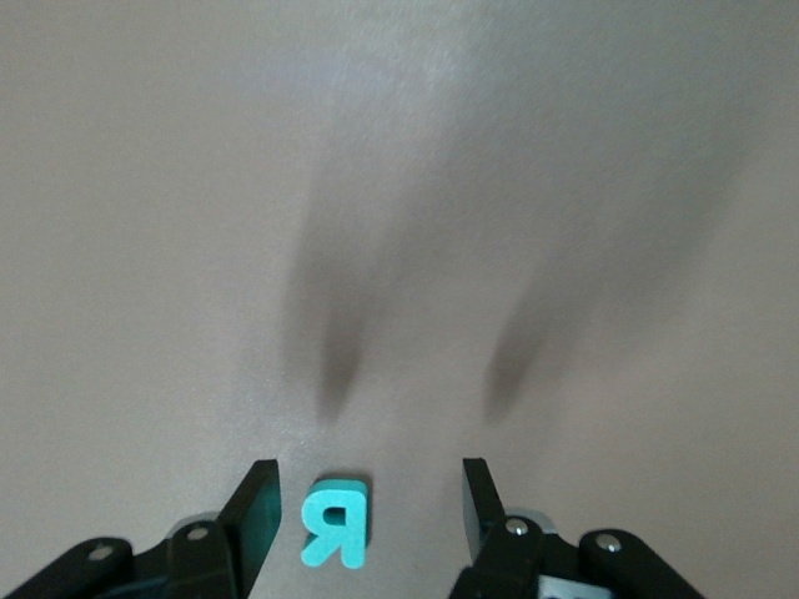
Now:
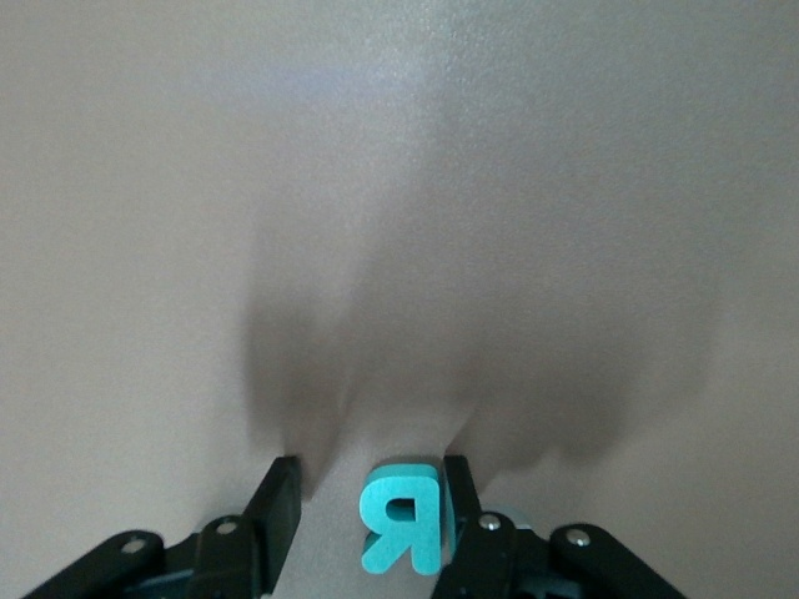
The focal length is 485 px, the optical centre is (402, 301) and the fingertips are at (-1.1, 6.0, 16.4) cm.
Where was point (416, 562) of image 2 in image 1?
[345, 558]
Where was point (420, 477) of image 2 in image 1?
[350, 491]
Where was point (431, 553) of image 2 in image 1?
[357, 551]
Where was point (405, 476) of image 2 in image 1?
[339, 489]
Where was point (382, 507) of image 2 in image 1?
[320, 513]
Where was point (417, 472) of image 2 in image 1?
[350, 487]
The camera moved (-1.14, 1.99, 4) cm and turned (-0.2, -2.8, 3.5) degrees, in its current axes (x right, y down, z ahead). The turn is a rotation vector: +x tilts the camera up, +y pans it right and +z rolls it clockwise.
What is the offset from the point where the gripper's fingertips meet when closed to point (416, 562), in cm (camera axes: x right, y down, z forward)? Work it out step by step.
Match in image 1: (345, 558)
Lens distortion: small
With the camera's turn undone = (345, 558) rotated by (0.2, 2.8, -3.5) degrees = (385, 557)
Disparity in x = 385 - 416 = -31 px
Pixels from centre = 385 - 402 = -17 px
Depth = (focal length * move right - pixels from centre * move ahead) / disparity = (485 * (-1.14) - (-17) * 4) / (-31) = (-552.9 - (-68)) / (-31) = -484.9 / (-31) = 15.6 cm
Right of the camera = (x - centre x) * depth / focal length = (416 - 402) * 15.6 / 485 = 0.5 cm
Down from the camera = (y - centre y) * depth / focal length = (562 - 301) * 15.6 / 485 = 8.4 cm
From the fingertips = (right, down, depth) - fingertips = (0.5, 8.4, 15.6) - (-1.1, 6.0, 16.4) = (1.6, 2.4, -0.8) cm
If I closed now, would that point be between the fingertips? no
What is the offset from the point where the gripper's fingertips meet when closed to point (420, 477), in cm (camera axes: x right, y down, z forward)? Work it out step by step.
Match in image 1: (350, 491)
Lens distortion: small
With the camera's turn undone = (350, 491) rotated by (0.2, 2.8, -3.5) degrees = (385, 490)
Disparity in x = 385 - 420 = -35 px
Pixels from centre = 385 - 402 = -17 px
Depth = (focal length * move right - pixels from centre * move ahead) / disparity = (485 * (-1.14) - (-17) * 4) / (-35) = (-552.9 - (-68)) / (-35) = -484.9 / (-35) = 13.9 cm
Right of the camera = (x - centre x) * depth / focal length = (420 - 402) * 13.9 / 485 = 0.5 cm
Down from the camera = (y - centre y) * depth / focal length = (477 - 301) * 13.9 / 485 = 5.0 cm
From the fingertips = (right, down, depth) - fingertips = (0.5, 5.0, 13.9) - (-1.1, 6.0, 16.4) = (1.6, -1.0, -2.5) cm
If I closed now, would that point be between the fingertips? maybe
